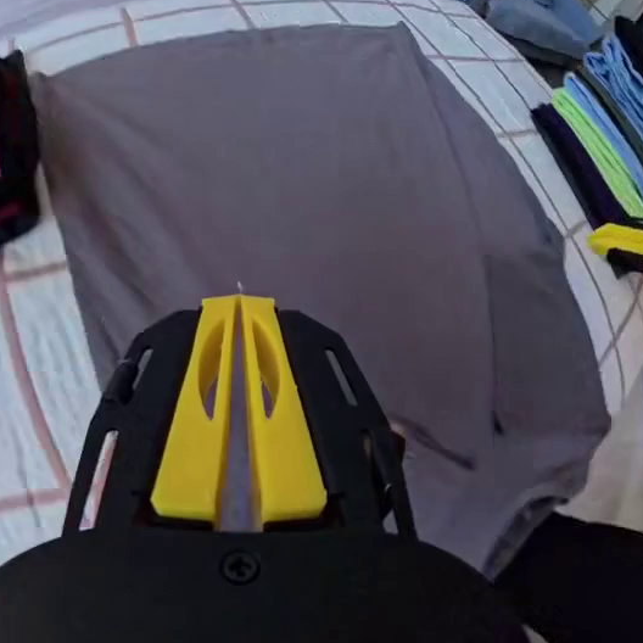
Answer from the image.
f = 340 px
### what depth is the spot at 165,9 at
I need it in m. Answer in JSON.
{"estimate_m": 0.341}

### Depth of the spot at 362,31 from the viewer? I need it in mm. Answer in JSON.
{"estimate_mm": 453}

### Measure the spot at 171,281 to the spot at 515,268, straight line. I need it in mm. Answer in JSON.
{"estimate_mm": 391}

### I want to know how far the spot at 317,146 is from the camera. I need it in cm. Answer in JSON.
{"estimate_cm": 34.5}

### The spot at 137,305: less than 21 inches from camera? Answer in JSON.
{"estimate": true}

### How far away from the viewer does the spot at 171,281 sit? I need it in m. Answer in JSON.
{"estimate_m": 0.259}

